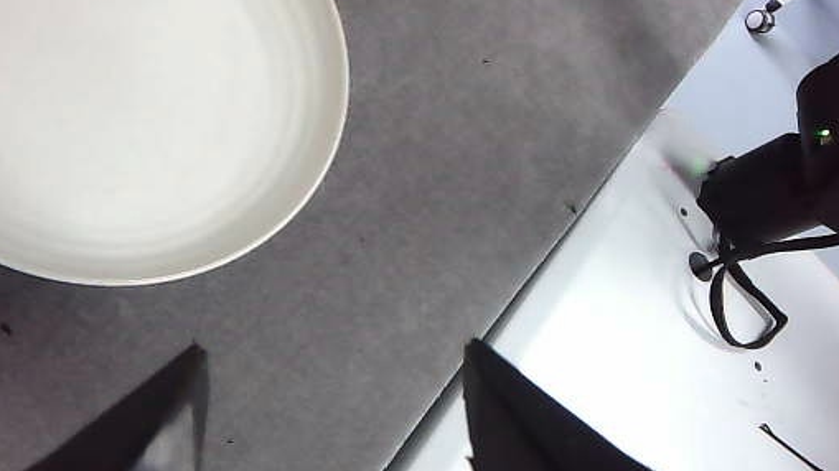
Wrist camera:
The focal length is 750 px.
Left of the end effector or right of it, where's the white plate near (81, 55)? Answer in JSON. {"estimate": "left"}
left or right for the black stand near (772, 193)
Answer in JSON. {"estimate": "right"}
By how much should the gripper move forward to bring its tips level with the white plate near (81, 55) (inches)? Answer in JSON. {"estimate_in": 9.1}
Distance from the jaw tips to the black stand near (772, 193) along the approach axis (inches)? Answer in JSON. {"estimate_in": 13.2}
